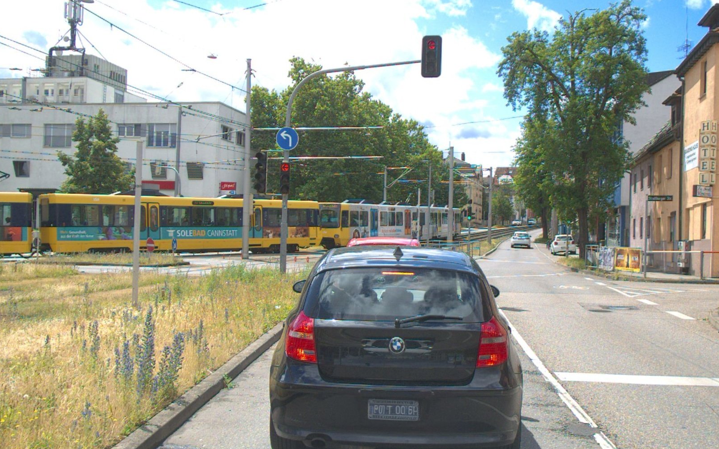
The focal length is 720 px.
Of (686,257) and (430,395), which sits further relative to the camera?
(686,257)

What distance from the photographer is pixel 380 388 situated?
13.9 ft

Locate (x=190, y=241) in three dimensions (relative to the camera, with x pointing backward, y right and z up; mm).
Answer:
(-43732, -10160, -1000)

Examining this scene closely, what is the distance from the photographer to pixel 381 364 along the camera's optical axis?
430cm

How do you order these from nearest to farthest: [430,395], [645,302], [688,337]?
[430,395]
[688,337]
[645,302]

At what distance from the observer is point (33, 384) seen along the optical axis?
621 centimetres

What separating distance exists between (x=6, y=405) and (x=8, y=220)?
36.9 m

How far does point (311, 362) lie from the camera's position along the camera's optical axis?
4499 mm

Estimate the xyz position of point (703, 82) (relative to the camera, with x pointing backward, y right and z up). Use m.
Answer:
(-28.68, 13.68, 5.37)

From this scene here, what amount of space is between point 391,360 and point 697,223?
28.1 metres

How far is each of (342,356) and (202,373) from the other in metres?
3.00

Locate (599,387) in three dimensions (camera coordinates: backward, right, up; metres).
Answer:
(-7.40, 2.47, -1.60)

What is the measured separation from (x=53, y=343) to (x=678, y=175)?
29.9 metres

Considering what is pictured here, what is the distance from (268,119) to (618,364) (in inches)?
2745

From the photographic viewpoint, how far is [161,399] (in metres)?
5.74

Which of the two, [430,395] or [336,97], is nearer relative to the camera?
[430,395]

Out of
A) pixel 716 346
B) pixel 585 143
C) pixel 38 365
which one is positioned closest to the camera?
pixel 38 365

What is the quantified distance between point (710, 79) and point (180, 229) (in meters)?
29.2

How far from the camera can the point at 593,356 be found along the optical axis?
376 inches

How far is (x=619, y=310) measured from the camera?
50.3 ft

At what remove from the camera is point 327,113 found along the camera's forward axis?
72338 mm

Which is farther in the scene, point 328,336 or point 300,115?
point 300,115

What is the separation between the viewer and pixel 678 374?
8.25m
